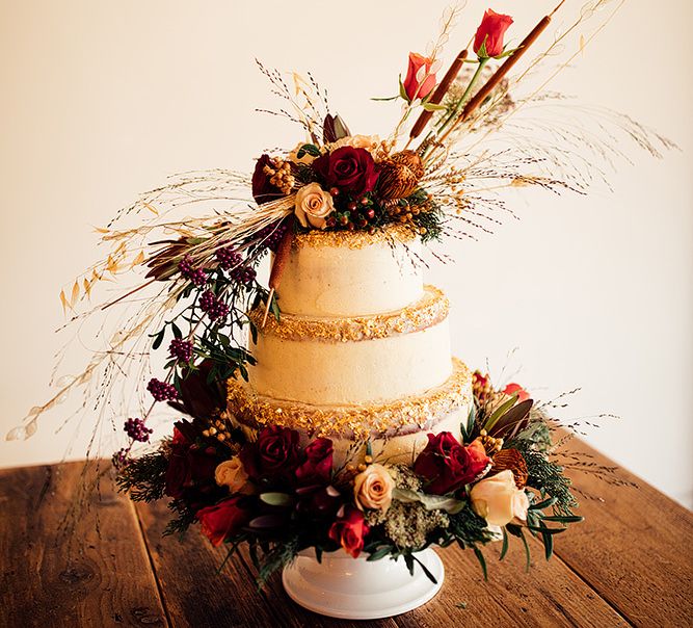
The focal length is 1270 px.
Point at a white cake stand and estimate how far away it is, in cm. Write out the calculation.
Position in the image: (361, 583)
Opposite edges: (284, 583), (442, 583)
Apparent size = 442 - 284 = 158 px
Physical size: about 16.7 cm
Distance = focal length * physical size / apparent size = 1270 * 16.7 / 158 = 134.2 cm
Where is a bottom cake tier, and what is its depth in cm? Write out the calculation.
Position in the image: (363, 420)
Opposite edges: (232, 420), (467, 416)
Apparent size = sqrt((467 - 232)^2 + (420 - 416)^2) = 235 px
Physical size: about 24.0 cm
Distance = focal length * physical size / apparent size = 1270 * 24.0 / 235 = 129.7 cm
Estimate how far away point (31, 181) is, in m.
1.885
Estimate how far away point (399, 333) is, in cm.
130.3
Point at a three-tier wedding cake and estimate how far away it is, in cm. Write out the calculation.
Position in the image: (355, 349)
Opposite edges: (337, 233), (378, 458)
Apparent size = sqrt((378 - 337)^2 + (458 - 233)^2) = 229 px
Physical size: about 23.5 cm
Distance = focal length * physical size / apparent size = 1270 * 23.5 / 229 = 130.3 cm
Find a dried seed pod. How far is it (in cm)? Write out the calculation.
Position in the image: (399, 176)
Opposite edges: (381, 199), (416, 154)
Apparent size = sqrt((416 - 381)^2 + (199 - 154)^2) = 57 px
Physical size: about 5.7 cm
Distance = focal length * physical size / apparent size = 1270 * 5.7 / 57 = 127.0 cm
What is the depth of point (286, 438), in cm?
127.5
